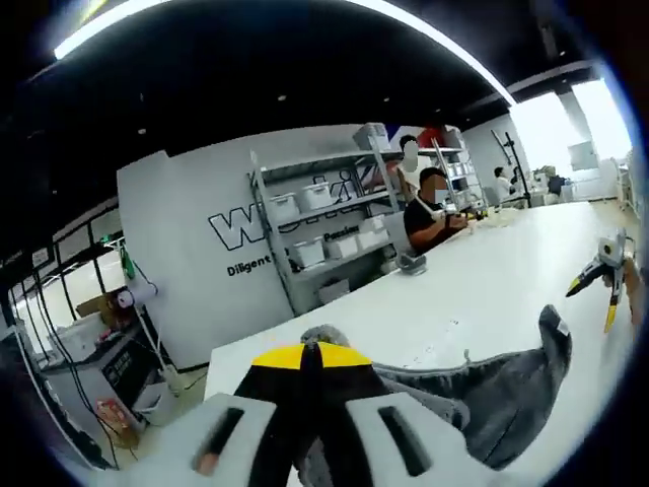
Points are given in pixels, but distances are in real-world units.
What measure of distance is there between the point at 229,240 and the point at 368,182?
2172mm

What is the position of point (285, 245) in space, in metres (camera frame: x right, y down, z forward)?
(-0.405, -0.004, 2.607)

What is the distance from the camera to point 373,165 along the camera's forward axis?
320.5cm

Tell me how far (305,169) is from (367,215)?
119.1 cm

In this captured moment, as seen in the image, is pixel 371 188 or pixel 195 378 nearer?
pixel 195 378

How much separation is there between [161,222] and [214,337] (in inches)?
56.63

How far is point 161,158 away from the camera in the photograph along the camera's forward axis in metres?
1.925

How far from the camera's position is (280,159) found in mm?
2628

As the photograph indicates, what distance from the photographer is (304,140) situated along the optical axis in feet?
9.081

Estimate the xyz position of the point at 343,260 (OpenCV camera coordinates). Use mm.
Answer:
(247, 149, 2131)

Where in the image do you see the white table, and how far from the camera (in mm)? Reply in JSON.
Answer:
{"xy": [477, 294], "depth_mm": 531}

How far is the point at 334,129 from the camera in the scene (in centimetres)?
300.0

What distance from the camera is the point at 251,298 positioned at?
7.821 feet

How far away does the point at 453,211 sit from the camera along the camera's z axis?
3.794 ft

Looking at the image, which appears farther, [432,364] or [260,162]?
[260,162]

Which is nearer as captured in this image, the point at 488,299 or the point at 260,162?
the point at 488,299

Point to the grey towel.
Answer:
(497, 396)

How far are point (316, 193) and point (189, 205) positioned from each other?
4.856ft

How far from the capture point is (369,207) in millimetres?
3086
